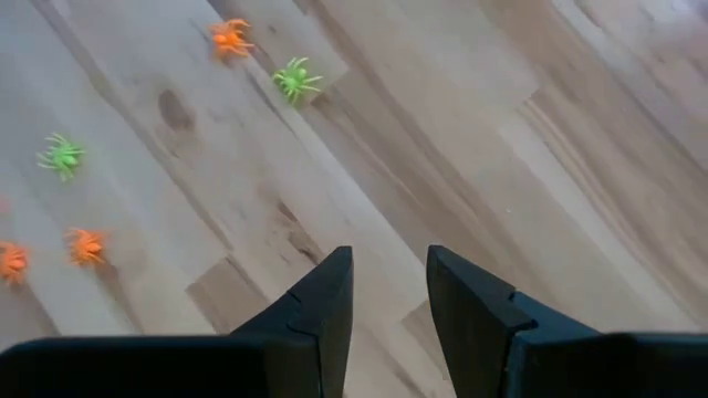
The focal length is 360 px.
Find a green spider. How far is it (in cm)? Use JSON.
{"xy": [60, 158], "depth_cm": 24.7}
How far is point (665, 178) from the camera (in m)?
0.211
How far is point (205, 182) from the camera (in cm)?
23.8
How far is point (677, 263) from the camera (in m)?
0.209
